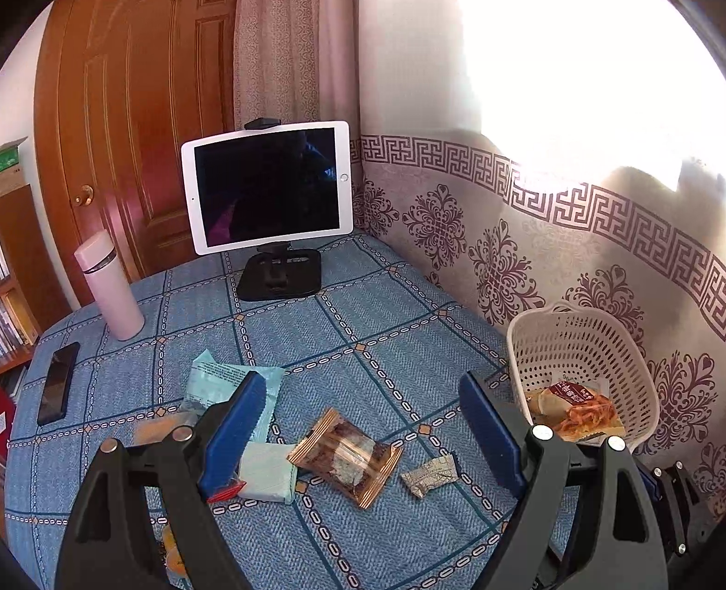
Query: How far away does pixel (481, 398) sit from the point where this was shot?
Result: about 89 millimetres
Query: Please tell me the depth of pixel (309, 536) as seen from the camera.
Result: about 163 millimetres
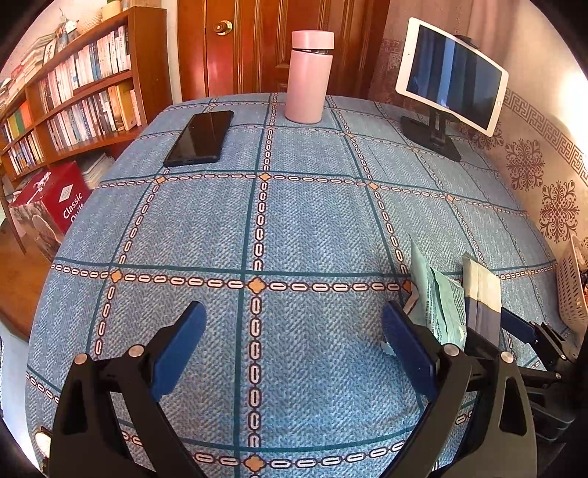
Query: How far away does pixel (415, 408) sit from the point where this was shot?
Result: about 109 millimetres
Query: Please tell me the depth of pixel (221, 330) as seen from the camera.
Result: about 140 millimetres
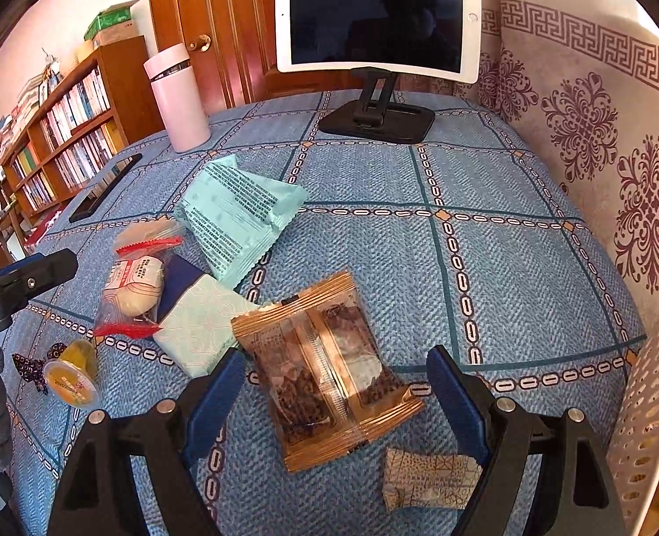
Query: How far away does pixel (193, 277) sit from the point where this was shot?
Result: about 155 millimetres
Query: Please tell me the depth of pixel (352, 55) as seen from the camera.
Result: about 238 millimetres
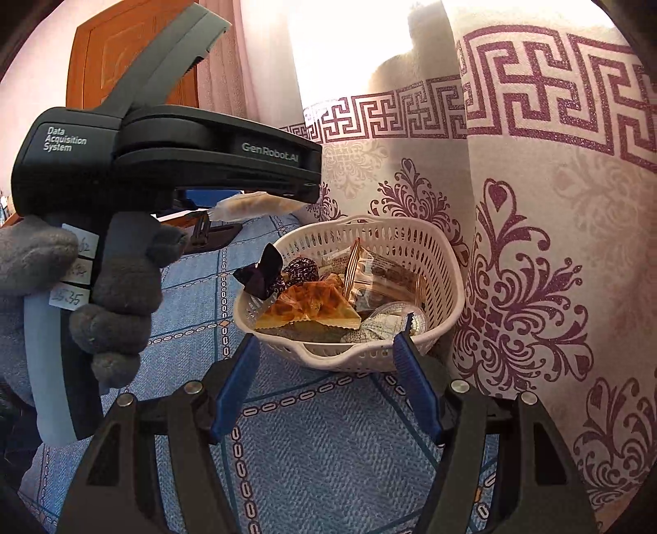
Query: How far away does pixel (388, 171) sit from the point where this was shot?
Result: about 246 millimetres
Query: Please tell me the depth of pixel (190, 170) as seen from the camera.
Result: about 72 millimetres
